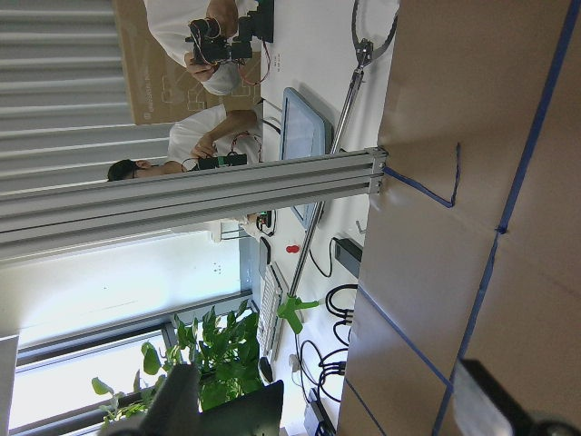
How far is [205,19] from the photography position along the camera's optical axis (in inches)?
43.58

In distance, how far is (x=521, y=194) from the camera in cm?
43.6

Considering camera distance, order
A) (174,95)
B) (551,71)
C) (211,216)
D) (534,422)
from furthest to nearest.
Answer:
(174,95)
(211,216)
(551,71)
(534,422)

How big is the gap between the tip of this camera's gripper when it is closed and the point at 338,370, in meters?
0.872

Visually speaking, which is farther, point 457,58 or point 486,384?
point 457,58

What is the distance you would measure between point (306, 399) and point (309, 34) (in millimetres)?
1016

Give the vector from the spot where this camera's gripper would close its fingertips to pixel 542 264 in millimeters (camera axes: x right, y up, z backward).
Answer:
(241, 10, -266)

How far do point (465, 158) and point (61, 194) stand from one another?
1.502 feet

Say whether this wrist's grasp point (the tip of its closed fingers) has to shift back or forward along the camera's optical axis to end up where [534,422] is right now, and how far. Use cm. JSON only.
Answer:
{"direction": "back", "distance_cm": 5.1}

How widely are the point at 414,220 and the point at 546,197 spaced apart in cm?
20.1

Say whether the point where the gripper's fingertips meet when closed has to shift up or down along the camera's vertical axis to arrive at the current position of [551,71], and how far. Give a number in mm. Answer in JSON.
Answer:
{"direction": "up", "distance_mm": 192}

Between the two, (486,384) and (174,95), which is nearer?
(486,384)

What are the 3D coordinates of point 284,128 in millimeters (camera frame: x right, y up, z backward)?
(-19, 222, -1049)

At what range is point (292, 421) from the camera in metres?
1.461

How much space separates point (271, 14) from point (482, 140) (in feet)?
2.595

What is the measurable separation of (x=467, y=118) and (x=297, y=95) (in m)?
0.541

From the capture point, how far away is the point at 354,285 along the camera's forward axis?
840 mm

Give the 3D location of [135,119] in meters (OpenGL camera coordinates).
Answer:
(-1.024, 0.644, -2.760)

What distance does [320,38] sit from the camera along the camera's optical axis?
2.901 ft

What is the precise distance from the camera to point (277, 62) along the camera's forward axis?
110.0 centimetres

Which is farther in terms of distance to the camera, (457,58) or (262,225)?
(262,225)

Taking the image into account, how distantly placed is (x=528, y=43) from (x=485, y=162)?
126mm

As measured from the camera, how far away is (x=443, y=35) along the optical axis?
0.491 m

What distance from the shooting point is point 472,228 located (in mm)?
502

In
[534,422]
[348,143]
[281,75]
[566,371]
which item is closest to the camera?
[534,422]

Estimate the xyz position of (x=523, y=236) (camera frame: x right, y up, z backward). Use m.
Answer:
(0.242, -0.019, -0.442)

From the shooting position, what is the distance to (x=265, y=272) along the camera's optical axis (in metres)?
1.438
